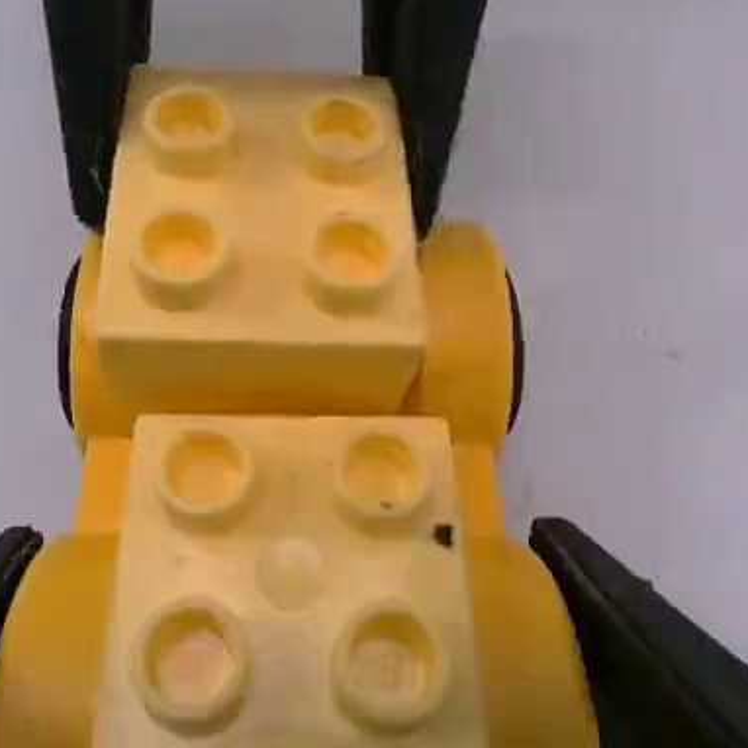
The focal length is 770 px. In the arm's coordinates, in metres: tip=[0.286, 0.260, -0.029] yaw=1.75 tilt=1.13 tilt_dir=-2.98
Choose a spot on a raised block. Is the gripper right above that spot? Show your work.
Raised block: at (255, 220)
Spot straight below the gripper: (293, 568)
Offset right in the image ≈ -0.005 m
Offset up in the image ≈ 0.024 m
Image right, in the arm's axes = (cos(yaw), sin(yaw)) = (cos(1.75), sin(1.75)) = (-0.178, 0.984)
Image up, in the arm's axes = (-sin(yaw), cos(yaw)) = (-0.984, -0.178)
Move = offset right × image right + offset up × image up = -0.005 × (-0.178, 0.984) + 0.024 × (-0.984, -0.178) = (-0.023, -0.009) m
Goal = tip + move = (0.286, 0.260) + (-0.023, -0.009) = (0.263, 0.251) m
Distance to move = √((-0.023)² + (-0.009)²) = 0.025 m
Lined up (within 0.02 m)? 0.025 ≥ 0.02, so no
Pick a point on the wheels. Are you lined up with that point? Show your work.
Wheels: at (51, 651)
Spot straight below the gripper: (293, 568)
Offset right in the image ≈ -0.023 m
Offset up in the image ≈ -0.015 m
Image right, in the arm's axes = (cos(yaw), sin(yaw)) = (cos(1.75), sin(1.75)) = (-0.178, 0.984)
Image up, in the arm's axes = (-sin(yaw), cos(yaw)) = (-0.984, -0.178)
Move = offset right × image right + offset up × image up = -0.023 × (-0.178, 0.984) + (-0.015) × (-0.984, -0.178) = (0.019, -0.020) m
Goal = tip + move = (0.286, 0.260) + (0.019, -0.020) = (0.305, 0.240) m
Distance to move = √(0.019² + (-0.020)²) = 0.028 m
Lined up (within 0.02 m)? 0.028 ≥ 0.02, so no
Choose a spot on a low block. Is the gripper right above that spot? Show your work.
Low block: at (288, 572)
Spot straight below the gripper: (293, 568)
Offset right in the image ≈ -0.001 m
Offset up in the image ≈ -0.010 m
Image right, in the arm's axes = (cos(yaw), sin(yaw)) = (cos(1.75), sin(1.75)) = (-0.178, 0.984)
Image up, in the arm's axes = (-sin(yaw), cos(yaw)) = (-0.984, -0.178)
Move = offset right × image right + offset up × image up = -0.001 × (-0.178, 0.984) + (-0.010) × (-0.984, -0.178) = (0.010, 0.001) m
Goal = tip + move = (0.286, 0.260) + (0.010, 0.001) = (0.296, 0.261) m
Distance to move = √(0.010² + 0.001²) = 0.010 m
Lined up (within 0.02 m)? 0.010 < 0.02, so yes
